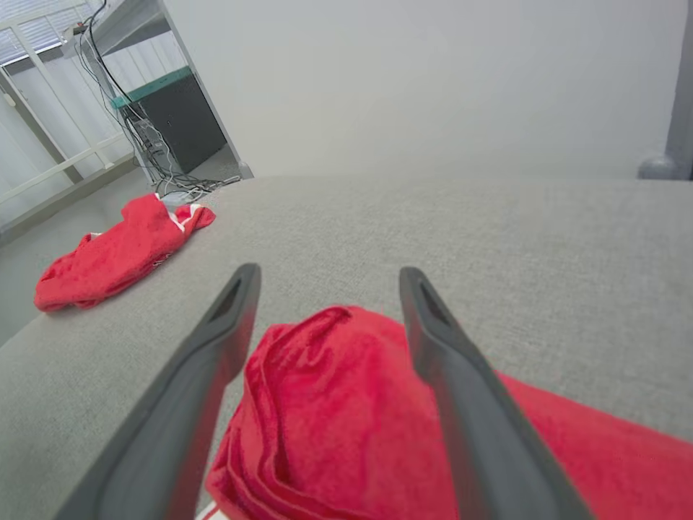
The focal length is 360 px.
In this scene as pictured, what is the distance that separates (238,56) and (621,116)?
0.752 meters

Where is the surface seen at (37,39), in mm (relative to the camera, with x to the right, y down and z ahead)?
(-2008, -1434, 2088)

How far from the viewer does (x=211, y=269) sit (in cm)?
33.7

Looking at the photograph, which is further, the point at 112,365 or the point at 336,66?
the point at 336,66

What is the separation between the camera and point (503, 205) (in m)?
0.288

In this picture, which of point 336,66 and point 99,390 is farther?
point 336,66

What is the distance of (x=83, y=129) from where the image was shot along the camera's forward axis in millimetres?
2413

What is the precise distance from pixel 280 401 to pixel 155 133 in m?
2.073

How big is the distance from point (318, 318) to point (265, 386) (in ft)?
0.126

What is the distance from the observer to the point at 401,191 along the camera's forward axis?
0.368 metres

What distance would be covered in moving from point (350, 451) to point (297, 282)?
16.4 cm

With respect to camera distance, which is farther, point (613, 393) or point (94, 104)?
point (94, 104)

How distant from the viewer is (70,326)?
34.8 cm

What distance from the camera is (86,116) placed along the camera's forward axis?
2.401m

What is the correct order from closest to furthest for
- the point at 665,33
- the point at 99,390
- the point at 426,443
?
the point at 426,443, the point at 99,390, the point at 665,33

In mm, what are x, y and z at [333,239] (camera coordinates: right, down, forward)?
(-12, -19, 314)

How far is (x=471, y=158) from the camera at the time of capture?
629 mm

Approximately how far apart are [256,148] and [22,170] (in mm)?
2355

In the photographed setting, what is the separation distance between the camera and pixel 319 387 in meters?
0.150

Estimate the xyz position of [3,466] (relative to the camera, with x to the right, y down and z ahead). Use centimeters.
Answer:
(-25.0, 15.1, 23.4)

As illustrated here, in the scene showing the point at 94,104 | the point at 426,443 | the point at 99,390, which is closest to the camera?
the point at 426,443

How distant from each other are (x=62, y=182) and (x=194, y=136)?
4.156 ft

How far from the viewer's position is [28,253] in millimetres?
2046
